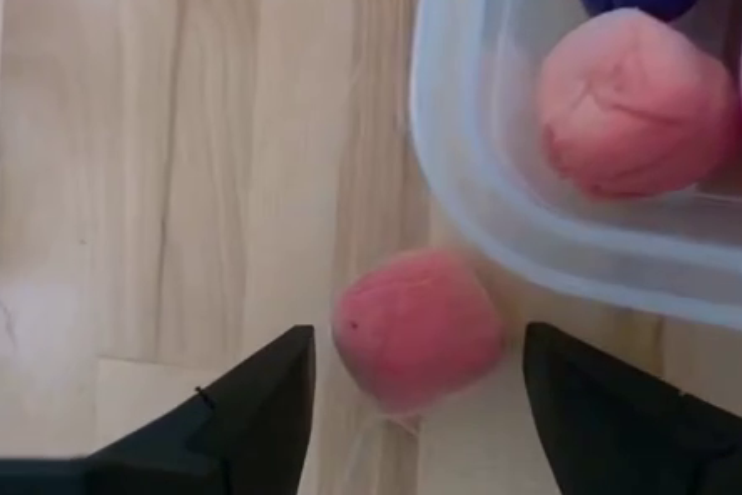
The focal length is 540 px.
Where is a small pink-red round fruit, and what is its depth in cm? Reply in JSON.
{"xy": [418, 330], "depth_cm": 10.2}
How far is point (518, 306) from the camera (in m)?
0.114
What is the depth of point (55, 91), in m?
0.161
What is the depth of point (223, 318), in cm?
13.9
